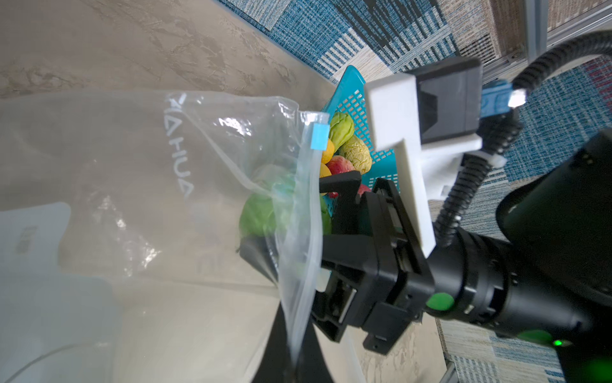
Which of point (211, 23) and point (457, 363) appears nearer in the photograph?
point (211, 23)

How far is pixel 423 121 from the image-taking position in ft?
0.332

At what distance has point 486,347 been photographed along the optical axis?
1.850ft

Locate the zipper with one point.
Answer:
(314, 235)

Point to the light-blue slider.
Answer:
(320, 136)

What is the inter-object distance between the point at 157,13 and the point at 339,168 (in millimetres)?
344

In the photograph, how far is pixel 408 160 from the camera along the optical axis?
0.109 metres

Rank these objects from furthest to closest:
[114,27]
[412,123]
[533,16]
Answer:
[533,16] → [114,27] → [412,123]

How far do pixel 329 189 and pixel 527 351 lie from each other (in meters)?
0.722

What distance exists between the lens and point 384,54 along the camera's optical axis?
55.6 centimetres

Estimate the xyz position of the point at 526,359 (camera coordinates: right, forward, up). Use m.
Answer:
(0.553, 0.512, -0.389)

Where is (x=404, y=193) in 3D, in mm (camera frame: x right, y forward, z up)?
(64, 126, -5)

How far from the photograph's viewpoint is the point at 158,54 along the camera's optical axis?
0.273m

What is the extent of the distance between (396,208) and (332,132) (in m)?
0.303

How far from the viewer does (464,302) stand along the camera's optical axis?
0.427 feet

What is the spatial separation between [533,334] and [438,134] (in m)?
0.135

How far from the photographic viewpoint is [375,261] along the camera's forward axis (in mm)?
105

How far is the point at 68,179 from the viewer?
7.39 inches

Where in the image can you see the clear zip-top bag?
(132, 166)

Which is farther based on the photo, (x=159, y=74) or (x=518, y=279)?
(x=159, y=74)
